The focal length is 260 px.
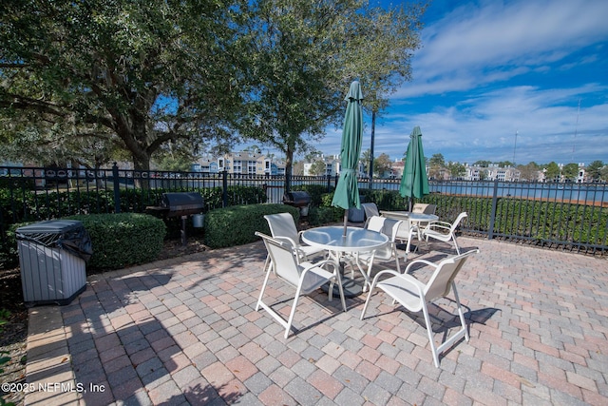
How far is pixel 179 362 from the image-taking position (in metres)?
2.15

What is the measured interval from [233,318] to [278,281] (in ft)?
3.44

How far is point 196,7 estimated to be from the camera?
204 inches

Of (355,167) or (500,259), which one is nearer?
(355,167)

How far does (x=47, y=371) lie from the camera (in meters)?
2.01

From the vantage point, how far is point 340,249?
314 cm

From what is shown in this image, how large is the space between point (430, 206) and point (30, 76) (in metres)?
10.3

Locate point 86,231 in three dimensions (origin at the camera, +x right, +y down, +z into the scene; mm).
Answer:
(-2837, 373, 3391)

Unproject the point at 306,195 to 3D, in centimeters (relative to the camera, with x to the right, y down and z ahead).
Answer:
(7, -23, 781)

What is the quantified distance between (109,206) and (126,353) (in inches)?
161

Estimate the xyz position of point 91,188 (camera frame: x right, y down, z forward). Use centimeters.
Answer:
(-495, -33, 605)

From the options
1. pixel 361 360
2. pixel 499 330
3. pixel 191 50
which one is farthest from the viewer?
pixel 191 50

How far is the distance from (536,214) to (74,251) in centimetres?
907

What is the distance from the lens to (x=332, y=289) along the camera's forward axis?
341cm

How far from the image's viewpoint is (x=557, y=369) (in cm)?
223

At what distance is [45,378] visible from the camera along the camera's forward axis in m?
1.94

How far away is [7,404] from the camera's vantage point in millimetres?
991

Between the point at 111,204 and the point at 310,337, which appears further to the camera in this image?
the point at 111,204

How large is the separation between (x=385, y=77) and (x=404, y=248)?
278 inches

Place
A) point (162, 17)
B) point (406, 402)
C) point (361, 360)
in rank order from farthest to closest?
1. point (162, 17)
2. point (361, 360)
3. point (406, 402)

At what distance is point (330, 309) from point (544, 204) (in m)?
6.49

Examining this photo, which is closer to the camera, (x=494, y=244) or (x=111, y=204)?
(x=111, y=204)

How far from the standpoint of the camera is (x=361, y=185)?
11266mm
